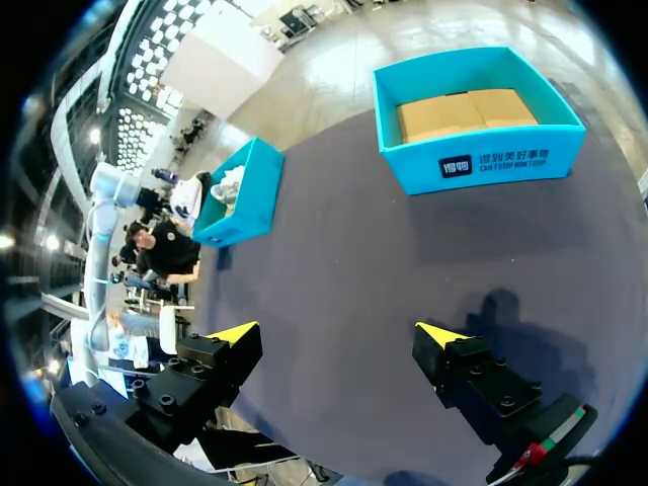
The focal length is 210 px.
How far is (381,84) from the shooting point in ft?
1.279

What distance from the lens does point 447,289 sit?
321 millimetres

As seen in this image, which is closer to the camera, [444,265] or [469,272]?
[469,272]

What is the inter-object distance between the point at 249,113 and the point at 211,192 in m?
4.167

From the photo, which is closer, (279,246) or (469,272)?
(469,272)

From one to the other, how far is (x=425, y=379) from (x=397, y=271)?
0.205 m

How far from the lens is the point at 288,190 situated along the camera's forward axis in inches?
24.76

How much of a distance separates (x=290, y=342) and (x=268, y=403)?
8.61 inches

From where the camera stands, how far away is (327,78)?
2.402 meters

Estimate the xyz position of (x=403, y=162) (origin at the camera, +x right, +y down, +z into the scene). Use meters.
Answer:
(0.104, -0.138, 0.308)

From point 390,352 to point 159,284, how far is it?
3942mm

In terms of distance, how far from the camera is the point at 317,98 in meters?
2.313

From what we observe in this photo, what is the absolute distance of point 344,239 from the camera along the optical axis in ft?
1.520

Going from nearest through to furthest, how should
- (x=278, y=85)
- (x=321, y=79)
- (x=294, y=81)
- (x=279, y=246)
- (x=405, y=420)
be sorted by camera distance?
(x=405, y=420), (x=279, y=246), (x=321, y=79), (x=294, y=81), (x=278, y=85)

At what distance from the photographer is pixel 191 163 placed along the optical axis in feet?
17.324

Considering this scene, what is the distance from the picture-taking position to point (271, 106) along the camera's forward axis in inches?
121.42

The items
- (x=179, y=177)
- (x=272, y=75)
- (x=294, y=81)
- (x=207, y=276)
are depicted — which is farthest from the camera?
(x=179, y=177)

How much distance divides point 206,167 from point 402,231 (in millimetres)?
5340

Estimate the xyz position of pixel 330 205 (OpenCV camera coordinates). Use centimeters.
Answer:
(-1.9, -10.8, 51.4)

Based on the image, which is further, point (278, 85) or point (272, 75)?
point (272, 75)

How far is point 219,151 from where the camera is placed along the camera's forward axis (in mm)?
3898

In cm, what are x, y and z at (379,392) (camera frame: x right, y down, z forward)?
(7.6, 26.8, 32.8)

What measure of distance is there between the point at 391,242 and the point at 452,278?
0.447 feet
